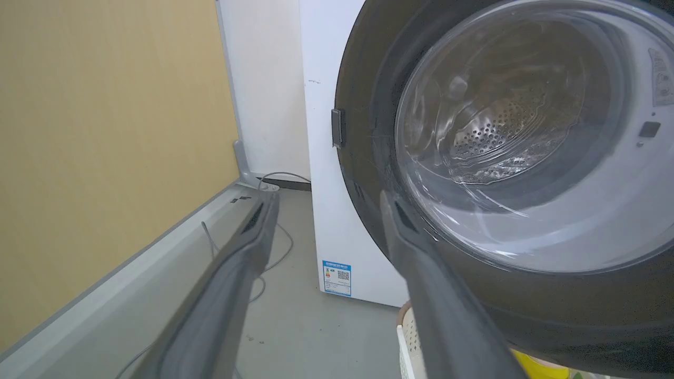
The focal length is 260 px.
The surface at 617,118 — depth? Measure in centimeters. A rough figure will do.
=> 34 cm
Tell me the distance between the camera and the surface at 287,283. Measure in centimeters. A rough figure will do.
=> 75 cm
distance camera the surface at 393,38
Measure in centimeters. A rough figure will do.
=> 34 cm
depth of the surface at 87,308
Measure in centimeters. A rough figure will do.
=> 65 cm
